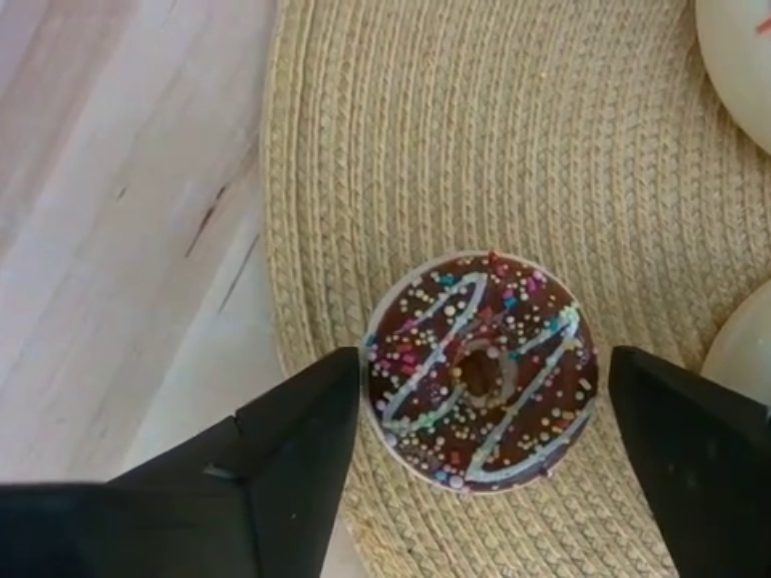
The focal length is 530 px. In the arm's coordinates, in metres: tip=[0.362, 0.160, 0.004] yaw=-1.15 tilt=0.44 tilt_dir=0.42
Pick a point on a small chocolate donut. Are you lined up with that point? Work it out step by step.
Small chocolate donut: at (481, 390)
Where the gripper would land: (498, 375)
Offset right in the picture ≈ -0.004 m
Offset up in the picture ≈ -0.002 m
Picture right, in the arm's axes = (cos(yaw), sin(yaw)) = (cos(-1.15), sin(-1.15)) = (0.408, -0.913)
Picture up, in the arm's axes = (-sin(yaw), cos(yaw)) = (0.913, 0.408)
Move = offset right · picture right + offset up · picture up = -0.004 · (0.408, -0.913) + (-0.002) · (0.913, 0.408) = (-0.003, 0.003) m
Goal = tip + move = (0.362, 0.160) + (-0.003, 0.003) = (0.359, 0.163) m
Length of the move = √((-0.003)² + 0.003²) = 0.004 m
Lined up (within 0.02 m)? 0.004 < 0.02, so yes
